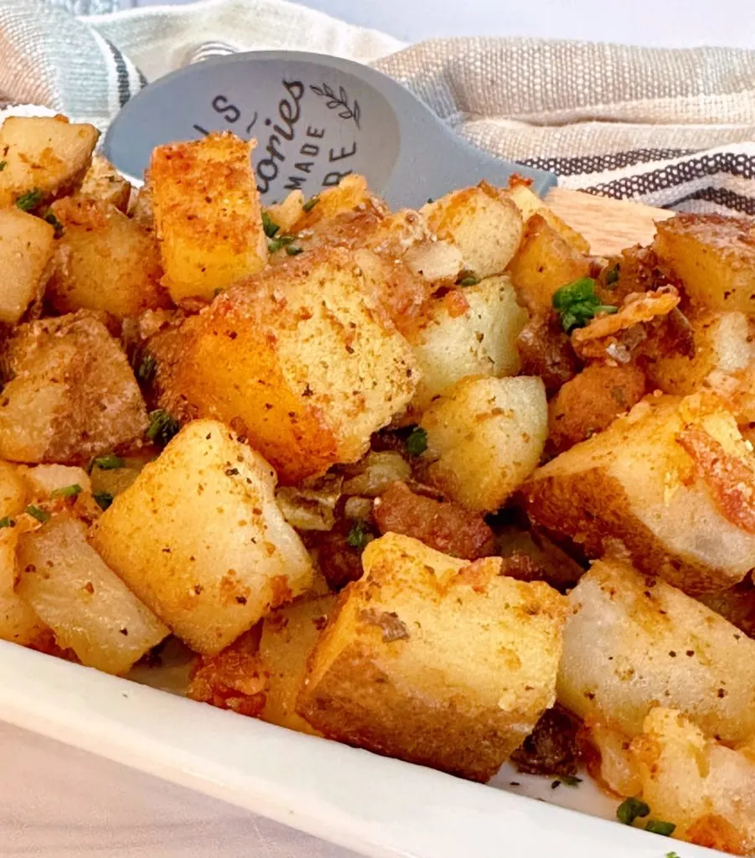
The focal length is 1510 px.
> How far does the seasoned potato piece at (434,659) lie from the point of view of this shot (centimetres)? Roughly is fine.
17
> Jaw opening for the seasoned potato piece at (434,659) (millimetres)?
28
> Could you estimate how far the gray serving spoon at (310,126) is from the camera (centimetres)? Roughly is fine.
34
